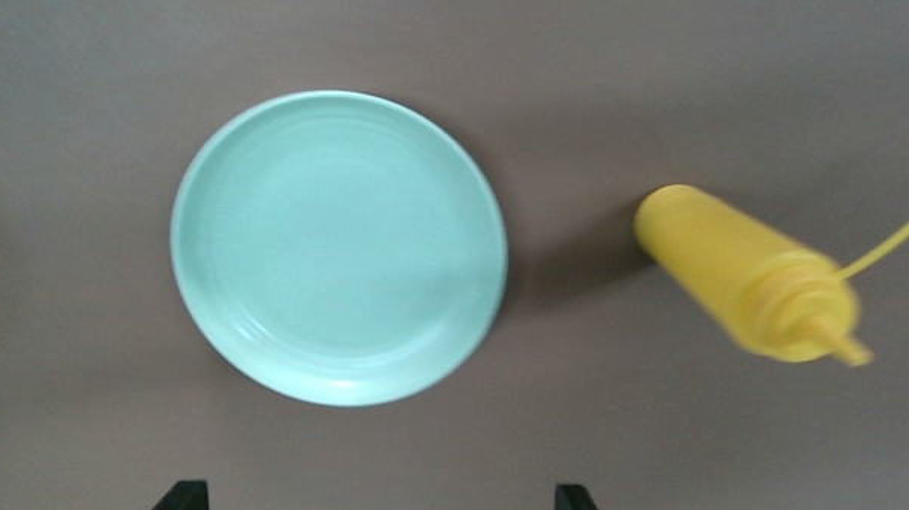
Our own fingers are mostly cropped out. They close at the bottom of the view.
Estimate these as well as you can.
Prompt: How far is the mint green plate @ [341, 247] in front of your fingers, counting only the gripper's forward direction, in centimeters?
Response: about 21.9 cm

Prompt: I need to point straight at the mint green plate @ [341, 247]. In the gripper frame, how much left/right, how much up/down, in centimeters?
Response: left by 4.1 cm, then up by 5.7 cm

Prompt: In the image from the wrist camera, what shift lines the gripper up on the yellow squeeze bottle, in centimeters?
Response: right by 14.6 cm, then up by 5.0 cm

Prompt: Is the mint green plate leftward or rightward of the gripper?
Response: left

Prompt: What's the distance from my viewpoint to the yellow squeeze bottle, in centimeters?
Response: about 24.8 cm

